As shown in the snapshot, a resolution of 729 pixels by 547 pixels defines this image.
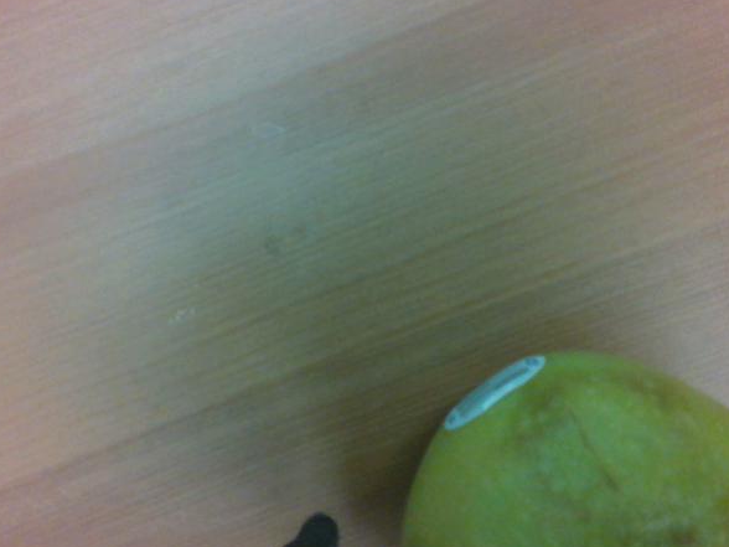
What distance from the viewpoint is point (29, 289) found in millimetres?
129

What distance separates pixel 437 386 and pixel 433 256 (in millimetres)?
23

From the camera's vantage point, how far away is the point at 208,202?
0.128m

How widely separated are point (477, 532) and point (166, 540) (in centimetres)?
6.4

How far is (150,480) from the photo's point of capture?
0.444 feet

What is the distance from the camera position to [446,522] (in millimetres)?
105

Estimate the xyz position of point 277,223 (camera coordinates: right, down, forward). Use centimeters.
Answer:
(-1.5, -0.9, 12.9)

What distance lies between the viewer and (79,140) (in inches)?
4.96

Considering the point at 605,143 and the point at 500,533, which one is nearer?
the point at 500,533

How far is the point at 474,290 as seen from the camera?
0.132 metres

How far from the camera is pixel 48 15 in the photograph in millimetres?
122

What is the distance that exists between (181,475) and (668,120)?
105 millimetres

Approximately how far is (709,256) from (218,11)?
0.094 m

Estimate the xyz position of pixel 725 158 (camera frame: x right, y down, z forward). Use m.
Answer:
(0.063, -0.020, 0.131)

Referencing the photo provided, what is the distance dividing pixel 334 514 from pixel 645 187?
0.262ft

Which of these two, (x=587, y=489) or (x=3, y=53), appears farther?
(x=3, y=53)

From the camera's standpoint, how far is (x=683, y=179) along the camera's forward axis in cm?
13.1

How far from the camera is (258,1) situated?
0.405 ft

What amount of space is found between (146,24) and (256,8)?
0.059 ft

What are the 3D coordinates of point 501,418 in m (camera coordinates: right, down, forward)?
(0.019, 0.020, 0.105)
